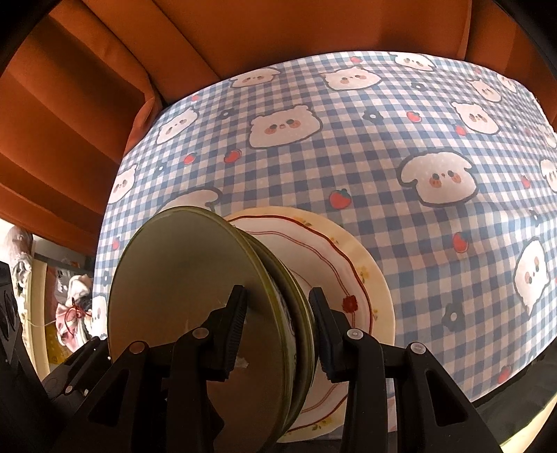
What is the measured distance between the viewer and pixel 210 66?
0.320 m

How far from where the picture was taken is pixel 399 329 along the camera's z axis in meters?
0.160

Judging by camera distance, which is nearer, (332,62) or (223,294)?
(223,294)

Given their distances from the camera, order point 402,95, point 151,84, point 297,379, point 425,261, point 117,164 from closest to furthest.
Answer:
point 297,379 < point 425,261 < point 402,95 < point 151,84 < point 117,164

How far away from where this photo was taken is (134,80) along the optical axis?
257mm

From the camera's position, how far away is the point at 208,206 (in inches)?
9.98

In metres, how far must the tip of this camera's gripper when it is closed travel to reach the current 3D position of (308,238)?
0.051

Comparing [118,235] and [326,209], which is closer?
[326,209]

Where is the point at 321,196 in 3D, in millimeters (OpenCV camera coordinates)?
(47, -45, 220)

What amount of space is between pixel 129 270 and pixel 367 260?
0.164 m

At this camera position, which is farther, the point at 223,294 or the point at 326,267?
the point at 326,267

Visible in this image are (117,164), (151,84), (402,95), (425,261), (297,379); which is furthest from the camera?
(117,164)

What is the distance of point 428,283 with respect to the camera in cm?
16.4

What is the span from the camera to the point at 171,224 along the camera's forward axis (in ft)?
0.339

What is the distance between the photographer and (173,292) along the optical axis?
128 millimetres

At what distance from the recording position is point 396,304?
168 millimetres

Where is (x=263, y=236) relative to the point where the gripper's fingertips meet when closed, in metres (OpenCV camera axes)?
(-0.012, -0.038, 0.038)

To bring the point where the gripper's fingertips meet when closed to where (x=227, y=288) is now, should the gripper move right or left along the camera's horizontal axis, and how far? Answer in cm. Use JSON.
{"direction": "left", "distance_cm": 3.0}

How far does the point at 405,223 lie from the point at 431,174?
7.8 centimetres

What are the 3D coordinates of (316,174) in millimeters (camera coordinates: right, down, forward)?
(44, -72, 230)

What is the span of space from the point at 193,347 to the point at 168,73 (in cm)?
47.9

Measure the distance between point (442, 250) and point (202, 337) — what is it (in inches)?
8.60

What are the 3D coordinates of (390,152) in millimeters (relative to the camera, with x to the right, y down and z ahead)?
(135, -103, 214)

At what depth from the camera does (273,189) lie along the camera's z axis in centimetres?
23.8

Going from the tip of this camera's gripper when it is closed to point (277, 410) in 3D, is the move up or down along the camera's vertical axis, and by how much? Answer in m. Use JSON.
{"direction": "down", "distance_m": 0.027}

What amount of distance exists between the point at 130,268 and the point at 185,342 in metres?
0.074

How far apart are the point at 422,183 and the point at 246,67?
40.2 centimetres
